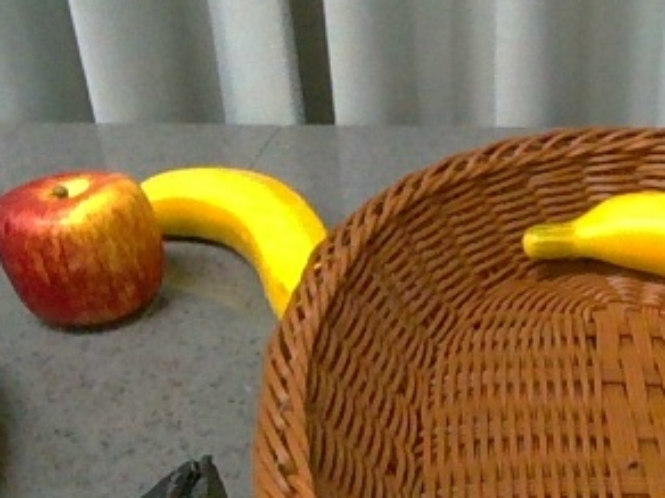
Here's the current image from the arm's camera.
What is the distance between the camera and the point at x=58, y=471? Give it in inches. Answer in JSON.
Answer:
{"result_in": 13.8}
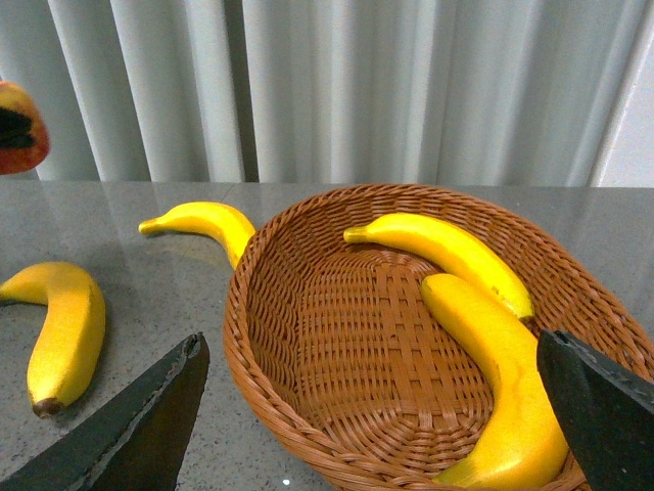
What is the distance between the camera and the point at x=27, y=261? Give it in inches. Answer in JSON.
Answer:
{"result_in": 17.2}
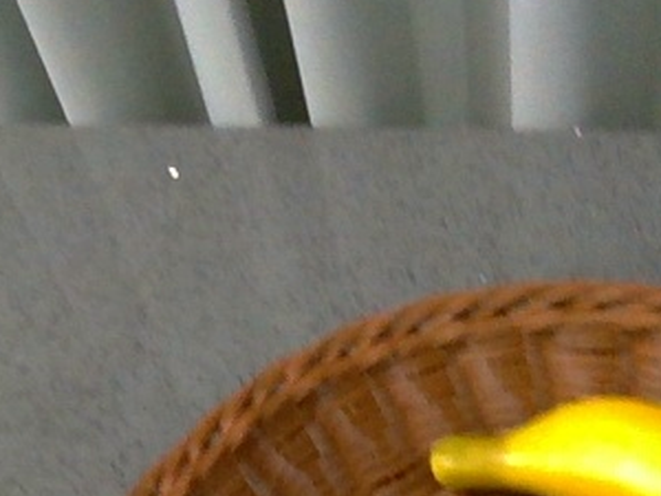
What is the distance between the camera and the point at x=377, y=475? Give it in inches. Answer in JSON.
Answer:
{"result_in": 11.5}
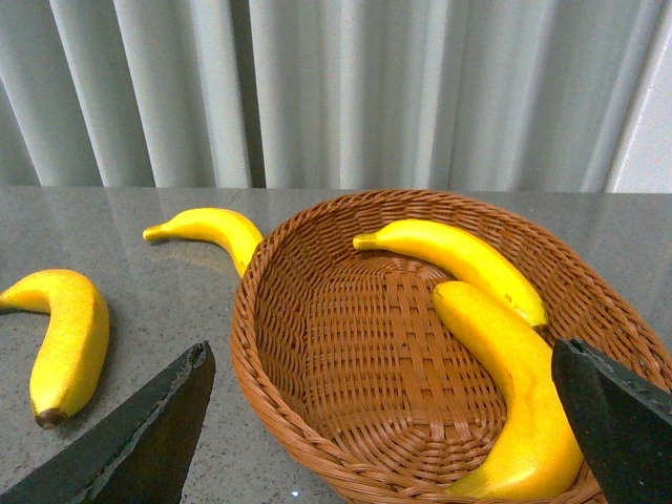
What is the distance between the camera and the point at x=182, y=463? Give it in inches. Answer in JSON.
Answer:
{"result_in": 3.3}
